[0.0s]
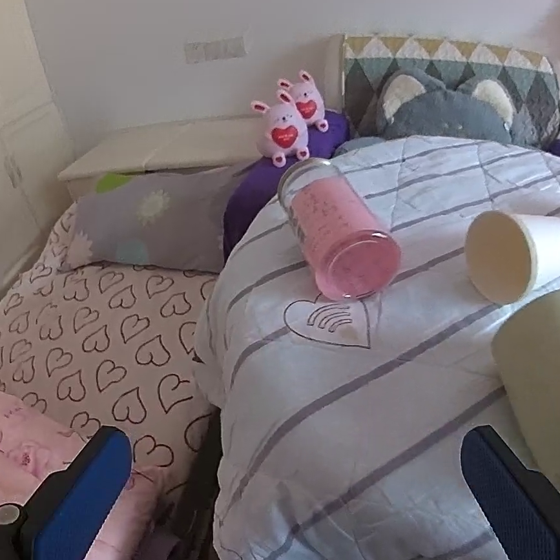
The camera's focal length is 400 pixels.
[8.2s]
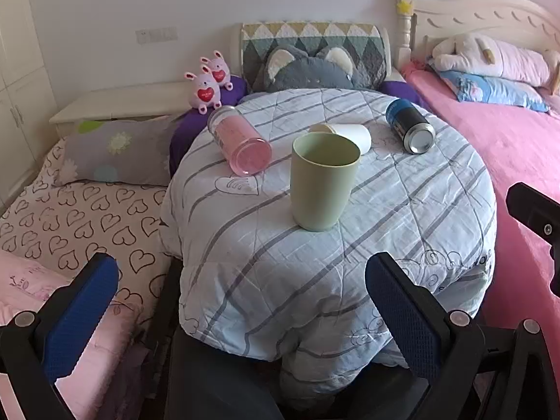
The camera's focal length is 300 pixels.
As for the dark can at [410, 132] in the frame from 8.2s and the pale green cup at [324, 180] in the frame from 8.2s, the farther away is the dark can.
